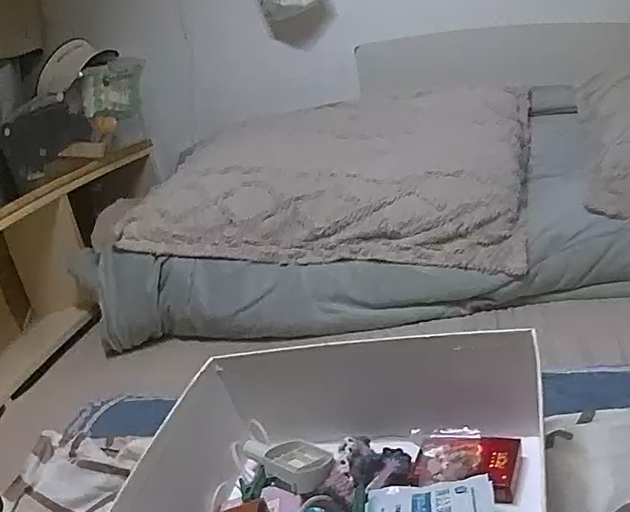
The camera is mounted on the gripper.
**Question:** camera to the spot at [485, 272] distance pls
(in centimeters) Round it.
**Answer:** 71 centimeters.

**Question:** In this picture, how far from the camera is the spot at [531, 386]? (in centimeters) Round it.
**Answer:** 40 centimeters.

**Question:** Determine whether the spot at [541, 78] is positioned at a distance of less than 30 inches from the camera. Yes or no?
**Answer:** No.

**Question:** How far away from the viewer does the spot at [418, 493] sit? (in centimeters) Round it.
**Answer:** 36 centimeters.

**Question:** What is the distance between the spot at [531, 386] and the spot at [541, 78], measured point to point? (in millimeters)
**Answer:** 816 millimeters.

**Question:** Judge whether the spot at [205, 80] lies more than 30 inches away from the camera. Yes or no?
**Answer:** Yes.

